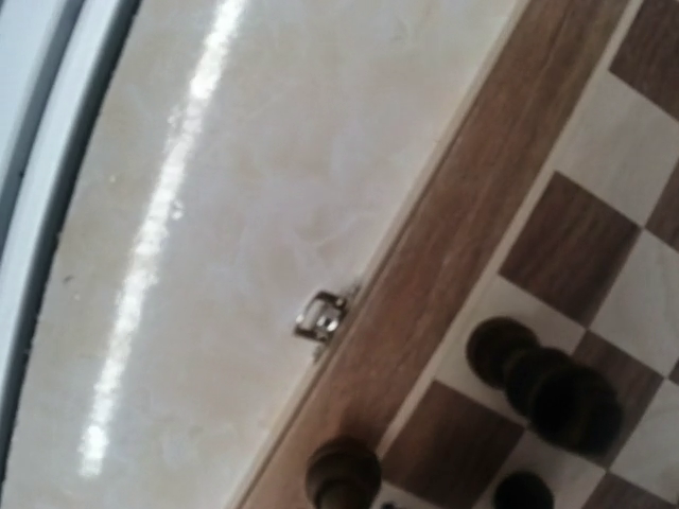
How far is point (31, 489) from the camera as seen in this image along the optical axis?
0.531 ft

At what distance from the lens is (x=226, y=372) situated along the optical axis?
15.9 centimetres

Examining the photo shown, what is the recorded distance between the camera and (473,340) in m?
0.131

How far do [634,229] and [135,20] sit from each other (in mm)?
155

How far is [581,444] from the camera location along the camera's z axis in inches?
3.17

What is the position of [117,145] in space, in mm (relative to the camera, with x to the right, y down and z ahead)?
(-65, -32, 153)

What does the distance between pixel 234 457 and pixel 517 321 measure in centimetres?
9.4

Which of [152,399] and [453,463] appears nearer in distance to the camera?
[453,463]

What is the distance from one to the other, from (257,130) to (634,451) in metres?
0.142

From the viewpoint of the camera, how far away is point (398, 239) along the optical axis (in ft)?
0.439

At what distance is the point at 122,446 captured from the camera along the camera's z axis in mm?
161

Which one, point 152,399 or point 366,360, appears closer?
point 366,360

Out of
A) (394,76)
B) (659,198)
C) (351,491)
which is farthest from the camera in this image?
(394,76)

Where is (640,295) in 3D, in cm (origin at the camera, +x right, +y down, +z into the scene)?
(8.2, 1.1, 13.3)

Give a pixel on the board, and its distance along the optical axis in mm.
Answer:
(424, 276), 133 mm

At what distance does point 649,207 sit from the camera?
131mm

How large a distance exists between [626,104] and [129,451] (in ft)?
0.583

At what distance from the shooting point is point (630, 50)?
12.8 centimetres
